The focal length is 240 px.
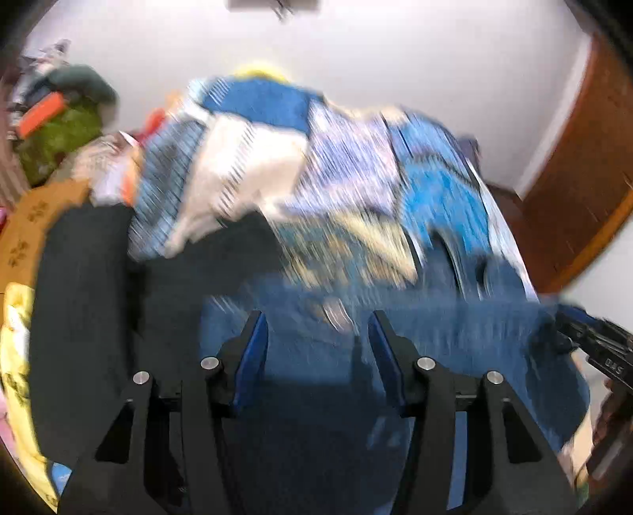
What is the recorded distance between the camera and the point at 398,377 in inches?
2.83

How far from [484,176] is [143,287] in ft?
6.511

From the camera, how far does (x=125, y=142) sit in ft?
1.623

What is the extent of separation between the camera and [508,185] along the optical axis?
4.878 ft

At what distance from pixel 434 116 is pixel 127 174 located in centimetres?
142.5

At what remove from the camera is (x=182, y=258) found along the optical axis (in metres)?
0.194

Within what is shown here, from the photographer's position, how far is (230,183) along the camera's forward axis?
309 mm

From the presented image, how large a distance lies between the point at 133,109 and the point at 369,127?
1307 millimetres

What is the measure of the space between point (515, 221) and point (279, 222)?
1926 millimetres

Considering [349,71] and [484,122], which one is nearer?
[349,71]

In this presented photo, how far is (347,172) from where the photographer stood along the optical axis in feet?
1.214

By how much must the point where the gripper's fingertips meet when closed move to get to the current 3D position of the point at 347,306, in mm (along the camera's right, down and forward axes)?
(21, 1, 37)

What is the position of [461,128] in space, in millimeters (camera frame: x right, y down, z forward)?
(877, -771, 1139)

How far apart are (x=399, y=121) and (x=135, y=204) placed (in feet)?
1.663

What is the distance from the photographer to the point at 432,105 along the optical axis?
1043mm

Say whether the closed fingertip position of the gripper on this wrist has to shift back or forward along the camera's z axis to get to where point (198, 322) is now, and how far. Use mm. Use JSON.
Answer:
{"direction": "forward", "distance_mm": 28}

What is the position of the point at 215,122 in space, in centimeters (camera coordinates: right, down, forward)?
(-15.4, -20.1, 30.5)

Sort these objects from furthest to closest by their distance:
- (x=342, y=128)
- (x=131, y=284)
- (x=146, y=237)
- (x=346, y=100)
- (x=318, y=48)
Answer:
(x=346, y=100) → (x=318, y=48) → (x=342, y=128) → (x=146, y=237) → (x=131, y=284)

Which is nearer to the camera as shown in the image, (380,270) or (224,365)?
(224,365)

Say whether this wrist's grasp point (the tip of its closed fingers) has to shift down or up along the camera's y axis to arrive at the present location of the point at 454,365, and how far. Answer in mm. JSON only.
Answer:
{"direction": "down", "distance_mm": 48}

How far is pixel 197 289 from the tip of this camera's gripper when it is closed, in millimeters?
105

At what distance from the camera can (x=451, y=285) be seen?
18.3cm

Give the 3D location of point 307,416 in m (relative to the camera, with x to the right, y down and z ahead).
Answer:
(-0.006, 0.094, 0.119)

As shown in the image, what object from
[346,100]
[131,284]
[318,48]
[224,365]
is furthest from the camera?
[346,100]

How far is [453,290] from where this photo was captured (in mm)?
181

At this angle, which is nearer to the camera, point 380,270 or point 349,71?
point 380,270

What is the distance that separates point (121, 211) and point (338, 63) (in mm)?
1157
